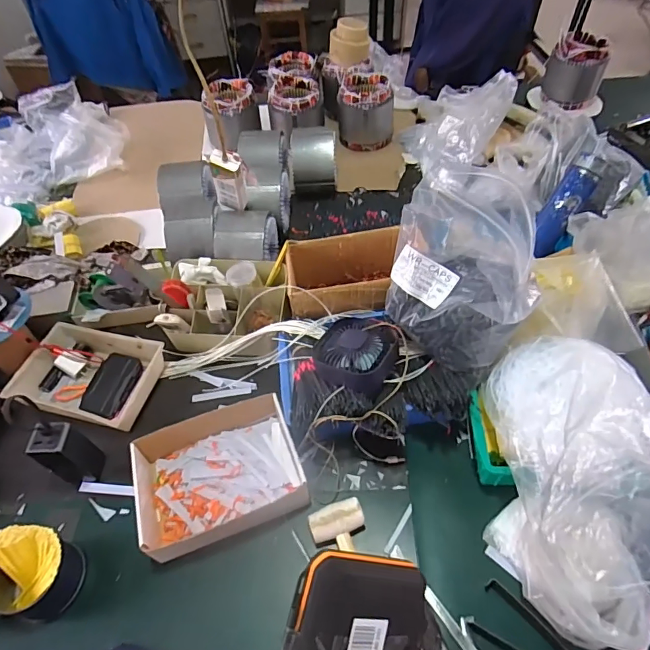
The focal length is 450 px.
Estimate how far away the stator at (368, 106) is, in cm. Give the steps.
Edge pixels: (365, 72), (365, 151)
Physical size ≈ 22.6 cm
Size in pixels = 151 − 72 = 79 px
Distance from the camera = focal length × physical size / size in pixels = 450 × 22.6 / 79 = 128.7 cm
